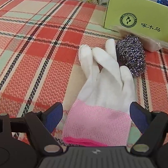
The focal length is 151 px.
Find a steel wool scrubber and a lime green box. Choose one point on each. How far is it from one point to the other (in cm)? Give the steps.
Steel wool scrubber: pixel (132, 55), depth ≈ 21.9 cm
Lime green box: pixel (155, 21), depth ≈ 28.6 cm
Gap across the image ≈ 10.3 cm
Depth gap = 28.6 − 21.9 = 6.7 cm
Straight-line distance = √(gap across the image² + depth gap²) = √(10.3² + 6.7²) = 12.3 cm
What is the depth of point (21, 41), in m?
0.25
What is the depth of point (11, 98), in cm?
17.1
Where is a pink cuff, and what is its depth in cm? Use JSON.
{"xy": [99, 125], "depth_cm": 16.5}
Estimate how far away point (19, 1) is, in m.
0.36
